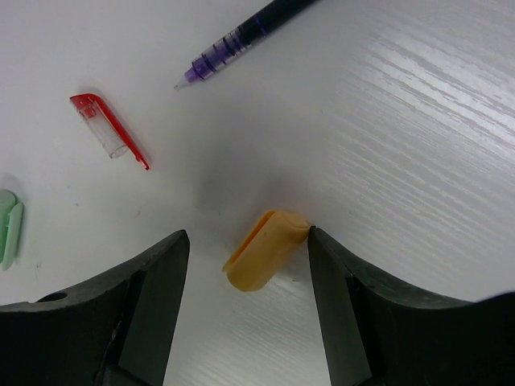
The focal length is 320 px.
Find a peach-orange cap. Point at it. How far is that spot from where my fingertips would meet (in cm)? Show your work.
Where the fingertips would meet: at (247, 236), depth: about 14.9 cm
Peach-orange cap: at (265, 249), depth: about 14.5 cm
Ahead = object depth - fingertip depth = 14.5 - 14.9 = -0.4 cm
Right of the fingertips: about 0.8 cm
Down from the fingertips: about 0.6 cm
Total distance = sqrt(ahead^2 + right^2 + down^2) = sqrt((-0.4)^2 + 0.8^2 + 0.6^2) = 1.1 cm
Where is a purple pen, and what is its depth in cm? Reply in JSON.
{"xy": [241, 40], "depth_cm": 13.3}
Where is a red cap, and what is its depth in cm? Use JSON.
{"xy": [108, 129], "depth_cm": 15.9}
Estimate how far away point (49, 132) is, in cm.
16.9
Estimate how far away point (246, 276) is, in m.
0.150
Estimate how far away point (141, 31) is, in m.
0.146
